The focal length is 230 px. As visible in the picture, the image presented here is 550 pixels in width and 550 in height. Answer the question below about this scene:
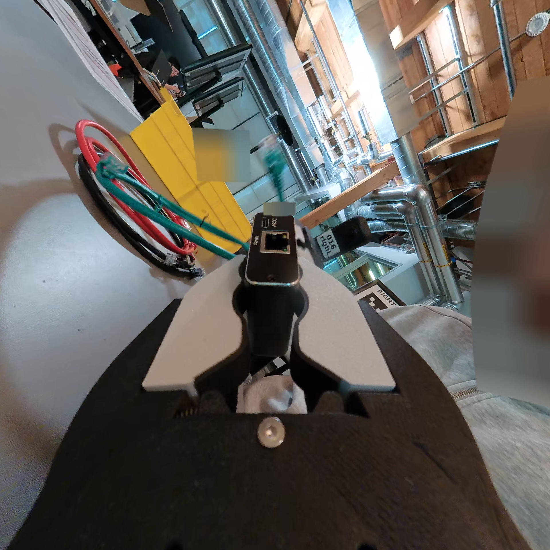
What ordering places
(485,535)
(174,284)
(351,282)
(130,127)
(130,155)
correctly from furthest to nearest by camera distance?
(351,282) > (130,127) > (130,155) > (174,284) > (485,535)

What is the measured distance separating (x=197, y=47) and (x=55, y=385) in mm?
6664

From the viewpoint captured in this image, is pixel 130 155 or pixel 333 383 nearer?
pixel 333 383

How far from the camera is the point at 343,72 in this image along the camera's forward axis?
3788 mm

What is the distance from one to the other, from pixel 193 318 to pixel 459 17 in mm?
3590

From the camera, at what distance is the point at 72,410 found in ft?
0.310

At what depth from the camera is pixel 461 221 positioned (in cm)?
251.1

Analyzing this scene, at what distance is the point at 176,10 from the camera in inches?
176.88

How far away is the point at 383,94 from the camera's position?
7.515 ft

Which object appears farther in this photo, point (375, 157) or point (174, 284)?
point (375, 157)

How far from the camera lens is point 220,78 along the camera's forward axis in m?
1.063

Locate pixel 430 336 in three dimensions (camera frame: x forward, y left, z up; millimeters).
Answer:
(372, -251, -99)

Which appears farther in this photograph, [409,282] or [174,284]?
[409,282]

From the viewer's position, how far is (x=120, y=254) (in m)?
0.186

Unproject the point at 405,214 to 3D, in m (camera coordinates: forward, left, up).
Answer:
(2.749, -1.551, 0.718)

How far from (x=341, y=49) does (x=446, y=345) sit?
4910mm

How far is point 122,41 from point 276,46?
10.768 ft

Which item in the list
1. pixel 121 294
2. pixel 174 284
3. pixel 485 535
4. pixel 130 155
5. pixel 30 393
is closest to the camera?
pixel 485 535

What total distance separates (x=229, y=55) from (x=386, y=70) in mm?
2085

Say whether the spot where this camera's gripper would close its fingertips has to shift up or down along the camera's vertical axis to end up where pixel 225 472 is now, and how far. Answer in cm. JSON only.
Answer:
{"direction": "down", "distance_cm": 4.7}

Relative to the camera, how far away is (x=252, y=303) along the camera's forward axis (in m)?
0.101

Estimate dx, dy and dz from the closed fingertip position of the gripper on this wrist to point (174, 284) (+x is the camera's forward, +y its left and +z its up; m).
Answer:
(0.101, 0.106, -0.019)

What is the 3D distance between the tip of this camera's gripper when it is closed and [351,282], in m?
5.127

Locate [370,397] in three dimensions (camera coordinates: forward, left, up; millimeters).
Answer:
(60, -25, -32)

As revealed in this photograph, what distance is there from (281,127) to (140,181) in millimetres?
3419

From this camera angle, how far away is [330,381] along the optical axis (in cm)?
6.5

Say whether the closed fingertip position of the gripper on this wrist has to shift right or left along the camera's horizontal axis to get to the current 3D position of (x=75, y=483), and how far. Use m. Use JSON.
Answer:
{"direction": "left", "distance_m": 0.038}
